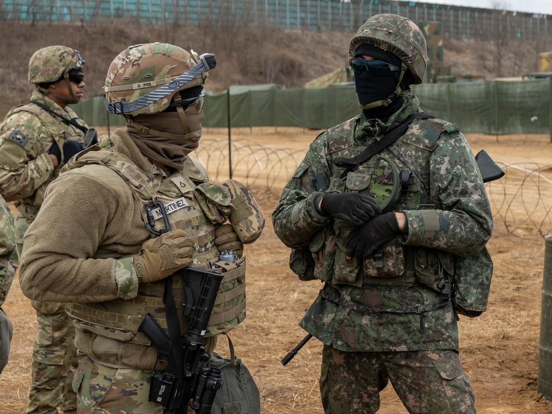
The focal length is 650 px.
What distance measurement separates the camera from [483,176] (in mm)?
3084

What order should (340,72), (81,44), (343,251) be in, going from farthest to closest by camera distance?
(81,44) > (340,72) > (343,251)

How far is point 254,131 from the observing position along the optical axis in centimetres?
3033

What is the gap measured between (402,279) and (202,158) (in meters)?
17.7

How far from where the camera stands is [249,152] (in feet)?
68.2

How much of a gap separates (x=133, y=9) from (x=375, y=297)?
191 feet

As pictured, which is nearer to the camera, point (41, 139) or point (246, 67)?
point (41, 139)

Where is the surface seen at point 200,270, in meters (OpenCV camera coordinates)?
(-0.29, 0.25, 2.53)

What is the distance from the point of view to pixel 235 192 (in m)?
2.86

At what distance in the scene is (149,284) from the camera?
257 cm

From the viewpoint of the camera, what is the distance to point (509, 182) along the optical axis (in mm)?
13375

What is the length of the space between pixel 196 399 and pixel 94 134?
312 centimetres

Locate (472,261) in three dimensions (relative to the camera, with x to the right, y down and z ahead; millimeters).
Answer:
(898, 251, 2971)

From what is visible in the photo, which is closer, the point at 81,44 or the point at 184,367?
the point at 184,367

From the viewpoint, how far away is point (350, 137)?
10.4 feet

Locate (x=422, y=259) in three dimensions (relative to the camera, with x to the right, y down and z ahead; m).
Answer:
(0.66, 0.23, 2.92)

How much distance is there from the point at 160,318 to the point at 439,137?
4.82 feet

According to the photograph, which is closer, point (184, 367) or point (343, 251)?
point (184, 367)

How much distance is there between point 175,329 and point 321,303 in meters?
0.92

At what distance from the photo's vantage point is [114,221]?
8.19 feet

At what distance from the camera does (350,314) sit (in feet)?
9.94

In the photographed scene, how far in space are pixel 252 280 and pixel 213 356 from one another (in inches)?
196

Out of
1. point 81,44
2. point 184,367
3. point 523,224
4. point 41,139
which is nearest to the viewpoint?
point 184,367
